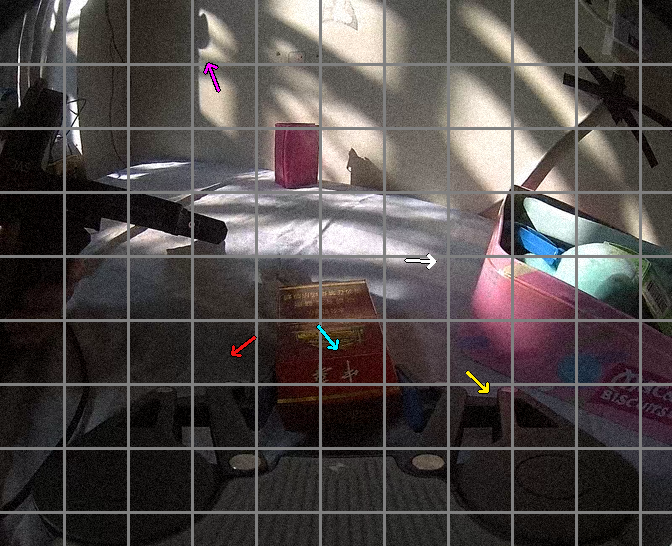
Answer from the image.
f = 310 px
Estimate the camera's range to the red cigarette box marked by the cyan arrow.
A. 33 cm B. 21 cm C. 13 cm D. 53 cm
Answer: C. 13 cm
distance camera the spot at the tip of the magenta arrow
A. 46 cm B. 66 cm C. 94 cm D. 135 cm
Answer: A. 46 cm
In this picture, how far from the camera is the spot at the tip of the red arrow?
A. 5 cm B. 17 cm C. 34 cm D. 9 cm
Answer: B. 17 cm
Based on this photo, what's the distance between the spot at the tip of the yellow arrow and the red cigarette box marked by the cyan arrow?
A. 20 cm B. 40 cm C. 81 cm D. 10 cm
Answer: D. 10 cm
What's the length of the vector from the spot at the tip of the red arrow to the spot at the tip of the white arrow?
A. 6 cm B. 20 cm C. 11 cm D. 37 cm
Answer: B. 20 cm
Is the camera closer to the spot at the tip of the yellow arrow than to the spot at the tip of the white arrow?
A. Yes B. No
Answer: A. Yes
